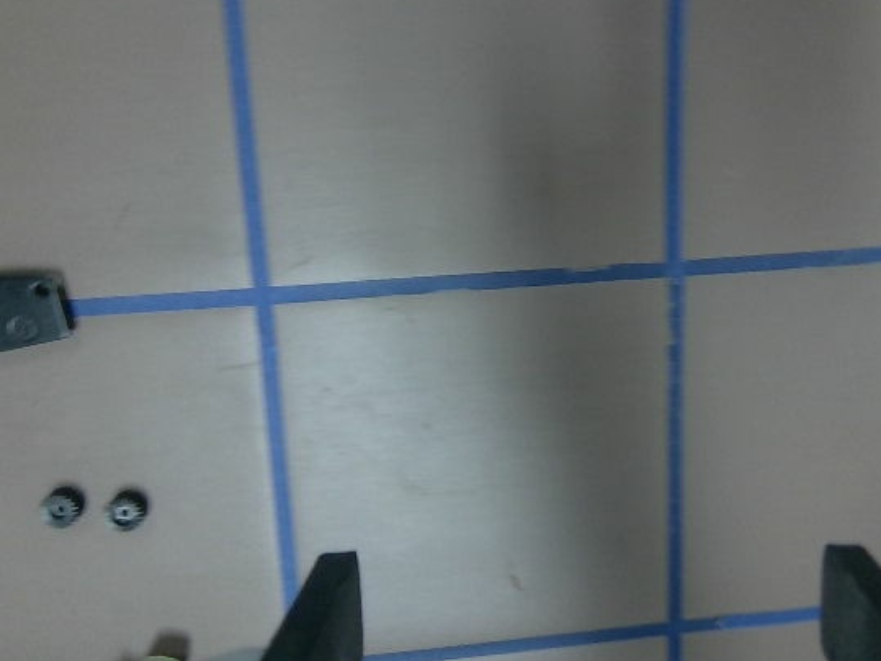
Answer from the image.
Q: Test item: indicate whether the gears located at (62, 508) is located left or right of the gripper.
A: In the photo, the gears located at (62, 508) is found to the left of the gripper.
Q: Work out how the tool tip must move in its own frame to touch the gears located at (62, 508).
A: In the end effector's own frame, reaching the gears located at (62, 508) takes a move of 0.283 meters to the left, 0.098 meters down and 0.266 meters forward.
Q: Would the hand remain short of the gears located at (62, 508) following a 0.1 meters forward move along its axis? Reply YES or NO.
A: YES
